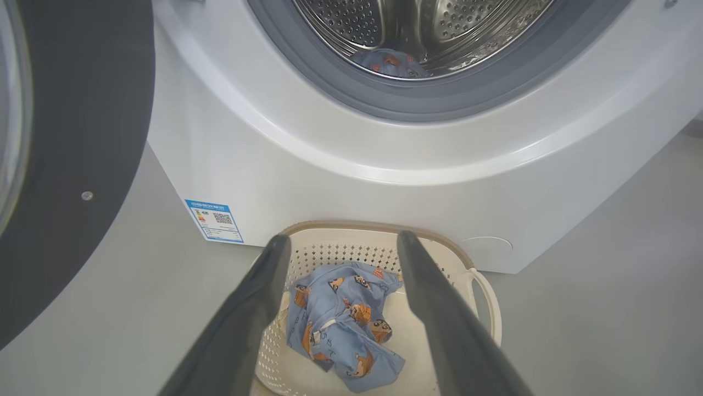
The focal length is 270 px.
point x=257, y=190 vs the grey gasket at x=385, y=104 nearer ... grey gasket at x=385, y=104
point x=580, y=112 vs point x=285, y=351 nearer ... point x=580, y=112
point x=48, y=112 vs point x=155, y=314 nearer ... point x=48, y=112
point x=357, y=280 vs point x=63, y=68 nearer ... point x=63, y=68
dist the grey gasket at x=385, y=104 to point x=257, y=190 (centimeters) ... 19.8
